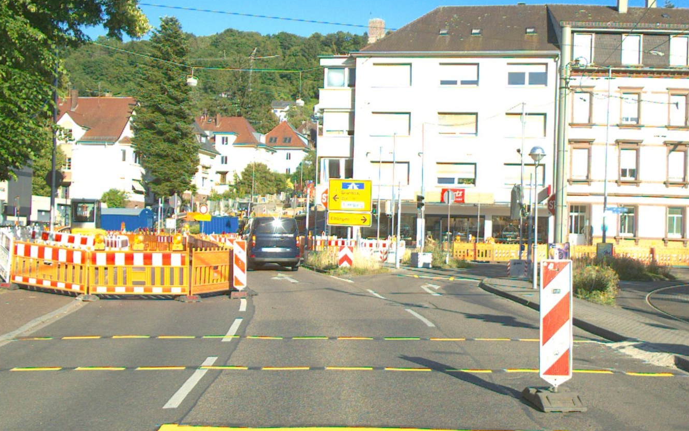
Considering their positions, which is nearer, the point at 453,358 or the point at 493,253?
the point at 453,358

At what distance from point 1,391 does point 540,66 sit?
4699 centimetres

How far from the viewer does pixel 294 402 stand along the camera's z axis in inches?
292

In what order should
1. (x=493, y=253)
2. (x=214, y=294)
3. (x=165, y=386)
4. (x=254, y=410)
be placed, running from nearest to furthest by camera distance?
(x=254, y=410) < (x=165, y=386) < (x=214, y=294) < (x=493, y=253)

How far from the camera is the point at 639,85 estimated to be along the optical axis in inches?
1989

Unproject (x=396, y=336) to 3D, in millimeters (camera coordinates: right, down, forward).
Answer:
(763, 1693, 12185)

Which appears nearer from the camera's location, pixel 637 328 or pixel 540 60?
pixel 637 328

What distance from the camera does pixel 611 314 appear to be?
15.4m

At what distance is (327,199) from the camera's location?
35087mm

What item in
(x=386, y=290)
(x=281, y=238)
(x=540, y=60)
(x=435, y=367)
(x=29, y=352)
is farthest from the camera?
(x=540, y=60)

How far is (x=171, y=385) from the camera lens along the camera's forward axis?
27.1 feet

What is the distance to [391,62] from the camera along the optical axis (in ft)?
174

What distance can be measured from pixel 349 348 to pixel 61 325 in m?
5.38

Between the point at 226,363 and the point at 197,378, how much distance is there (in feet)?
3.52

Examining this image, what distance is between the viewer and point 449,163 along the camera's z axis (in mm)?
52190

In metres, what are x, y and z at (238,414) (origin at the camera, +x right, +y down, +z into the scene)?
(-0.89, 1.60, 7.02)

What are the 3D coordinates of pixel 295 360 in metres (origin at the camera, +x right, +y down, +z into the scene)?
(-0.58, 1.64, 9.89)

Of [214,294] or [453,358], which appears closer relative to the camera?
[453,358]

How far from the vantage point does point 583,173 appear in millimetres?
50733

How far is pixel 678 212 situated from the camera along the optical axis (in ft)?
165

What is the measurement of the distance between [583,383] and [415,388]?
1.78 m

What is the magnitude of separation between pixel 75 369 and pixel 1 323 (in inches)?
203

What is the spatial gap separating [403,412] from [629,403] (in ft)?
6.88
